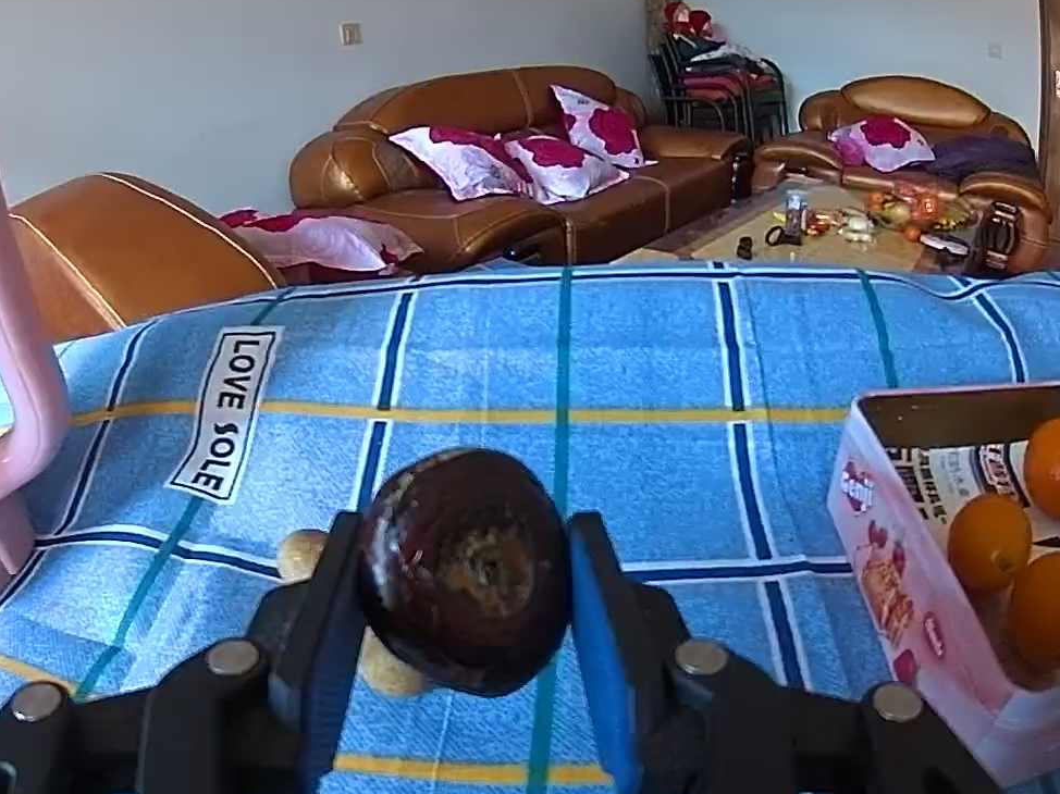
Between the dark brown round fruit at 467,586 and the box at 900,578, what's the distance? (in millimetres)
155 mm
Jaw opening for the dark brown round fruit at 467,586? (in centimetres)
3.4 cm
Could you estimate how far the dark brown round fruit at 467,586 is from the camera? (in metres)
0.097 m
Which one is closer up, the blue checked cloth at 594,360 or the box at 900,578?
the box
